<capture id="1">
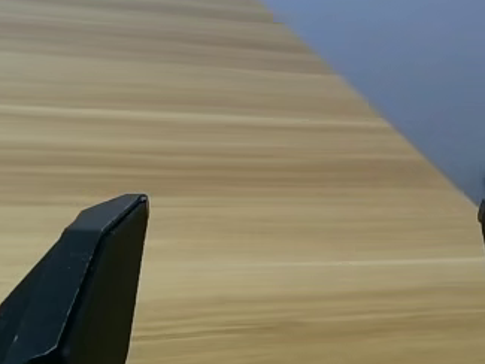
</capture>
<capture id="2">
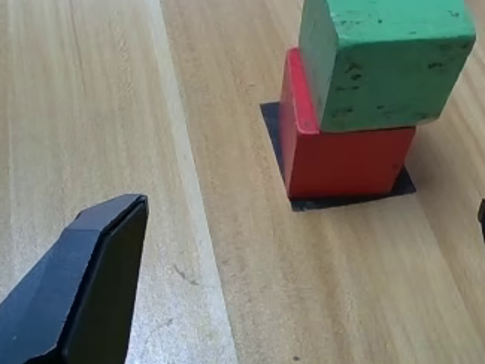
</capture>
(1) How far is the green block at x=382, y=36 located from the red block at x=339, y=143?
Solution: Looks like 4cm.
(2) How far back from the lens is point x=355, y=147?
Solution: 19cm, roughly.
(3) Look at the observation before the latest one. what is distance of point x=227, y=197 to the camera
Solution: I'd estimate 37cm.
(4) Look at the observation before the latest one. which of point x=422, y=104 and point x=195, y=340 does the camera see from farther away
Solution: Point x=422, y=104 is more distant.
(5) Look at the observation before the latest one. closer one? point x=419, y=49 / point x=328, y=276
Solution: Going with point x=328, y=276.
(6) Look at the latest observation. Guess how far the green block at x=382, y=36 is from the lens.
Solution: It's 15cm away.
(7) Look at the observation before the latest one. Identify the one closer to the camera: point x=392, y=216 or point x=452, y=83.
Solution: Should be point x=392, y=216.
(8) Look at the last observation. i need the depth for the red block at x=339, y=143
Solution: Its depth is about 19cm.
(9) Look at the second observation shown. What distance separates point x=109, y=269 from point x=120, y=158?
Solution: The distance is about 12cm.
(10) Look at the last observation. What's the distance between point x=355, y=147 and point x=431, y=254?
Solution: The distance is about 5cm.
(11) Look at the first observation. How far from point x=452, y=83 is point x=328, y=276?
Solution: 130cm or so.
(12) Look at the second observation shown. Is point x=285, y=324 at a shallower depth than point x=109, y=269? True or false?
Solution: False.
